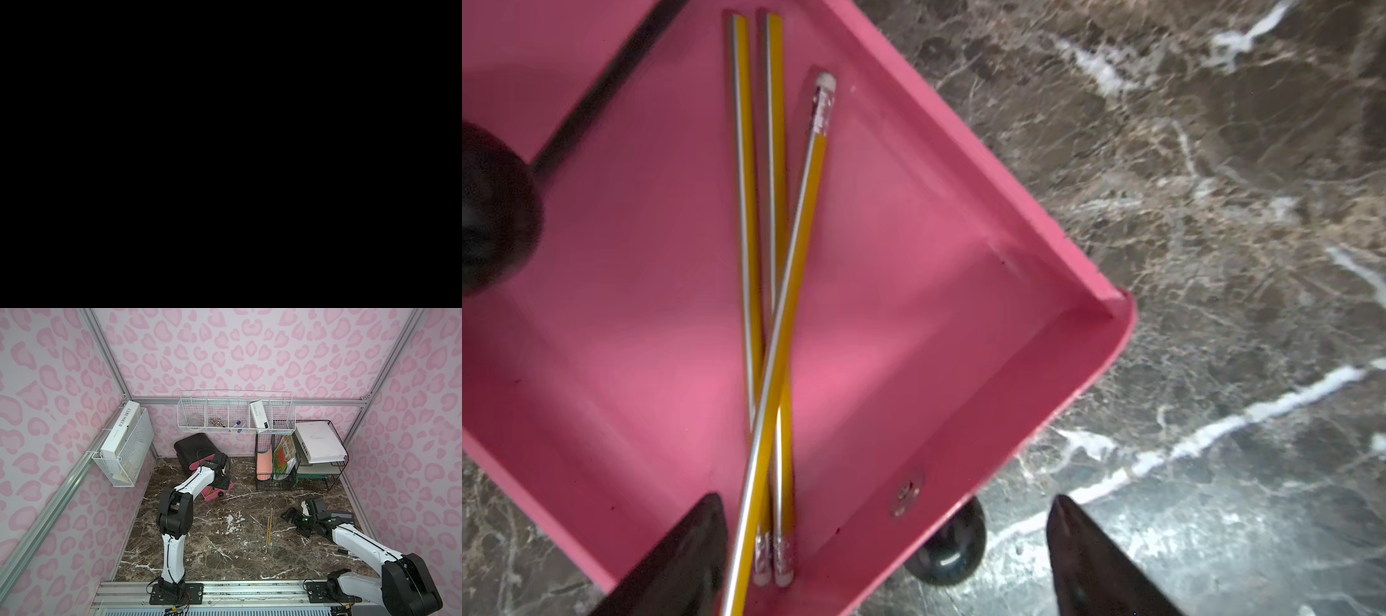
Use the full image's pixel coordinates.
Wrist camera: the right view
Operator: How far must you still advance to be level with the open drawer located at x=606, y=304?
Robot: approx. 3.0 inches
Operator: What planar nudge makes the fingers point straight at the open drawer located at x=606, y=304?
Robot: left by 4.1 inches, up by 0.3 inches
